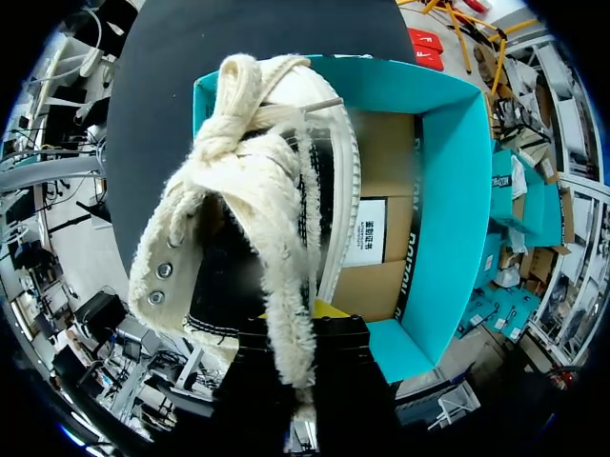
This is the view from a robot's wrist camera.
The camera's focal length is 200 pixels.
From the camera, how far is pixel 400,264? [mm] No need to be exact. Digits only. -> 325
Give me the depth of pixel 182,287. [mm] No need to be exact. Digits only. -> 90
Which is further into the scene, pixel 183,177 or pixel 438,119? -> pixel 438,119
Which sits in front relative to the camera, pixel 160,260 or pixel 190,82? -> pixel 160,260
depth from camera for pixel 445,166
[mm] No need to be exact. Digits only. -> 208
